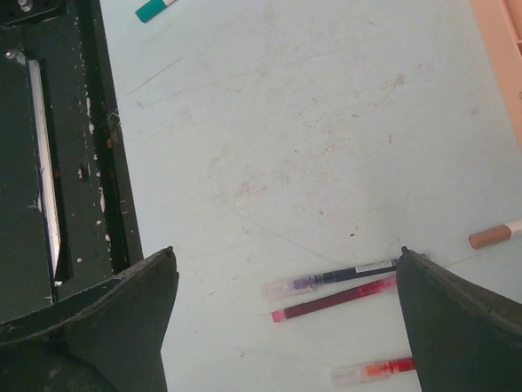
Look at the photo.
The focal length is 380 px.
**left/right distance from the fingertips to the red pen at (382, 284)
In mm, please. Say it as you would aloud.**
right seventy-eight millimetres

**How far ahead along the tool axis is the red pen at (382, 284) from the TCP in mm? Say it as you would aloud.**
seventy-two millimetres

